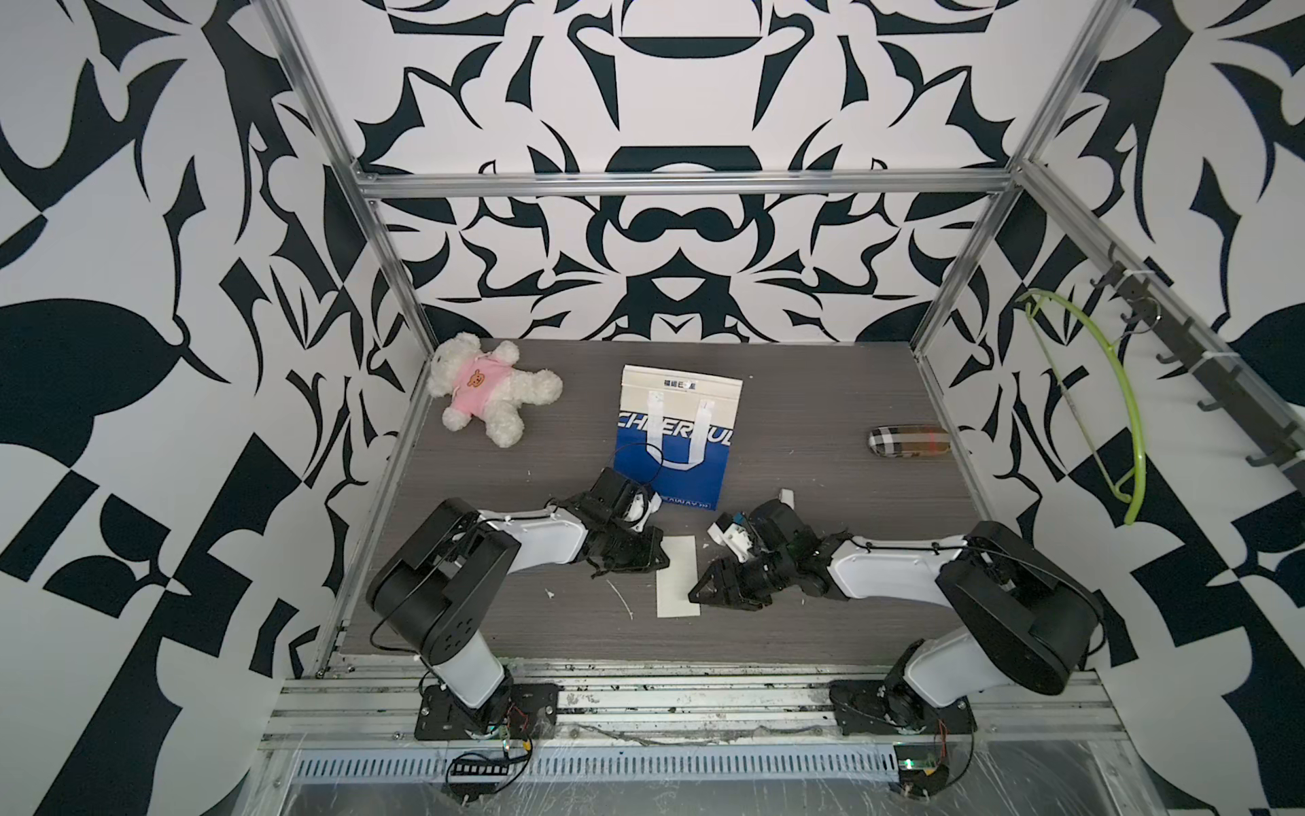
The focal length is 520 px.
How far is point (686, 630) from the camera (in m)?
0.830
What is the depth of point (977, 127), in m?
0.887
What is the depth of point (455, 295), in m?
1.164
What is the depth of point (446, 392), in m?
1.097
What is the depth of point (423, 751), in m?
0.726
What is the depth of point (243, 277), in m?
0.707
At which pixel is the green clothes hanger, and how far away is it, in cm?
(1118, 488), 71.2 cm
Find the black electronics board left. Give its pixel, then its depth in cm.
(466, 767), 73.6 cm
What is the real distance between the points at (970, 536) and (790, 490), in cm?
46.3
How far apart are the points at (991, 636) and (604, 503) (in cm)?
47.5
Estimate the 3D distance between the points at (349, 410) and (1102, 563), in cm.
121.3
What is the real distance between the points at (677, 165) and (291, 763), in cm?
110.0
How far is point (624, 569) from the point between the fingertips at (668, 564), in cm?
9.9
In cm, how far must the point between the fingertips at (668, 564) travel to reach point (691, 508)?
10.6
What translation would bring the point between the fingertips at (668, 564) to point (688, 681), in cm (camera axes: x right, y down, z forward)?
2.8, 14.5, -10.3
